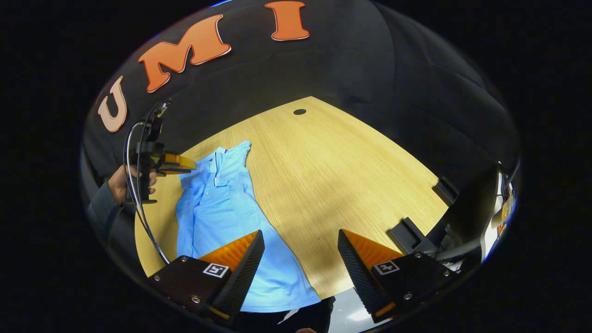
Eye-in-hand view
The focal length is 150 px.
- deeper of point (282, 100) and point (242, 136): Point (282, 100).
- tabletop visible: Yes.
- measured depth of the shirt: 302 mm.
